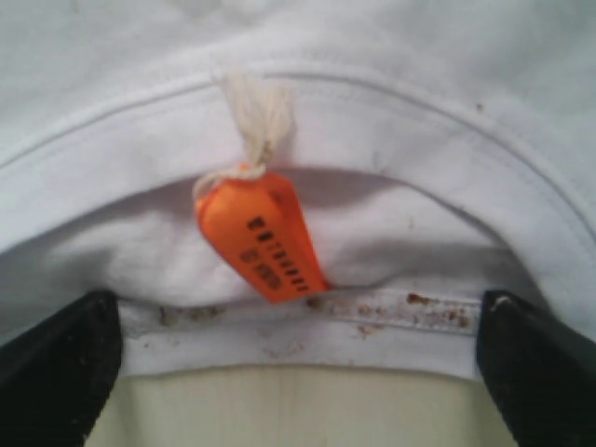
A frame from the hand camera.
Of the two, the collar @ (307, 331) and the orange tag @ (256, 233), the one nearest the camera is the orange tag.
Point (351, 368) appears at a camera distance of 0.14 m.
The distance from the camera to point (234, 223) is 0.09 m.
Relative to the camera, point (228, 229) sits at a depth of 0.09 m.
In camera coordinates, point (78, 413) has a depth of 0.10 m.
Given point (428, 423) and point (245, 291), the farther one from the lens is point (428, 423).
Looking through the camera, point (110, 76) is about 0.09 m away.
